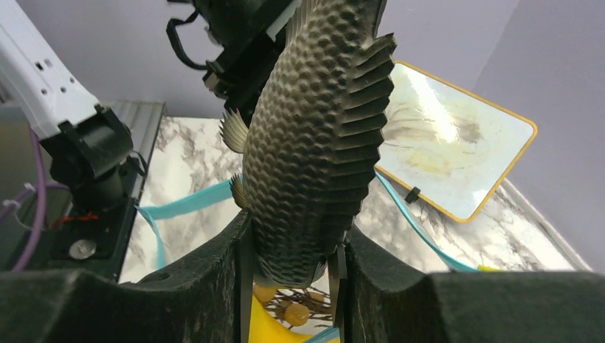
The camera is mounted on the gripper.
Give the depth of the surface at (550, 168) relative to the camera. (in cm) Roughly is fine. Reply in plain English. Looking through the camera, the surface at (550, 168) is about 62 centimetres away.
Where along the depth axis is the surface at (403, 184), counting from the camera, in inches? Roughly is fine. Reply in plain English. Along the camera's viewing axis, the surface at (403, 184) is 23 inches out.
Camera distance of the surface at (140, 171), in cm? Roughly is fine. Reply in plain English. From where the picture was taken, the surface at (140, 171) is about 52 centimetres away.
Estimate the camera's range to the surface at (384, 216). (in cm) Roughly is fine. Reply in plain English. From the viewpoint of this photo, the surface at (384, 216) is 55 centimetres away.
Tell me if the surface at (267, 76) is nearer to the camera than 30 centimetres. yes
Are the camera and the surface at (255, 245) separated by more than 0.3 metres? no
